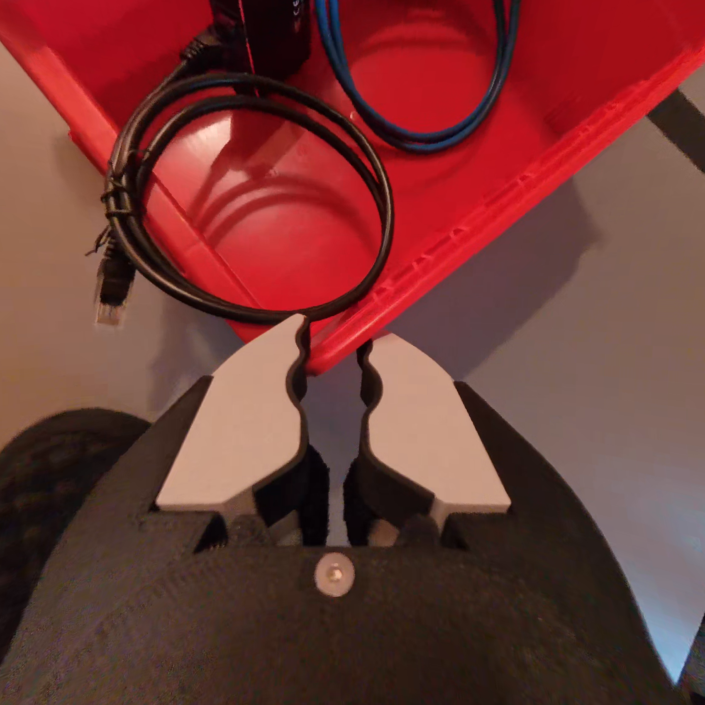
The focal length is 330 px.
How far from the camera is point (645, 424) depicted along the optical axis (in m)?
0.278

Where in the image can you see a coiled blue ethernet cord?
(493, 88)

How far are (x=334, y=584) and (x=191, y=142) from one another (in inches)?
9.14

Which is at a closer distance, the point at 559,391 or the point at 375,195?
the point at 375,195

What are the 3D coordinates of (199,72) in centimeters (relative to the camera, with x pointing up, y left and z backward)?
(14.2, 7.8, -16.2)

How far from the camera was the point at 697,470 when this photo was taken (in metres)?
0.291

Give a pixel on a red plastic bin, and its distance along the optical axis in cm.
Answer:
(476,221), 14.3 cm

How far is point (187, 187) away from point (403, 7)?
201 mm

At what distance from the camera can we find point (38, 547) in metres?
0.151

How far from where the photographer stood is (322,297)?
0.208 meters

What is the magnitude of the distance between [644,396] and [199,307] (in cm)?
33.2

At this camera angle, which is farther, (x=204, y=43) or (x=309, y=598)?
(x=204, y=43)

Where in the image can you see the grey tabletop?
(562,376)

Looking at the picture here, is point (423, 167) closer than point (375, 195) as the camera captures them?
No

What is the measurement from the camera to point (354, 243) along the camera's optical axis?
21.5 cm

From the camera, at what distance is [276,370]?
0.316 ft

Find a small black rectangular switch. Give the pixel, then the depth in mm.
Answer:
(264, 1), 152 mm

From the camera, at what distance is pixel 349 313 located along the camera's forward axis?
0.153m

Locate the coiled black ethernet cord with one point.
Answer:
(381, 221)

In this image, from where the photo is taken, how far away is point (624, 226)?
28.1cm

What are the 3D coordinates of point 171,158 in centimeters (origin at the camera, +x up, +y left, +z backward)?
(11.5, 10.7, -18.8)

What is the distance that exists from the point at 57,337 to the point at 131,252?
9.9cm
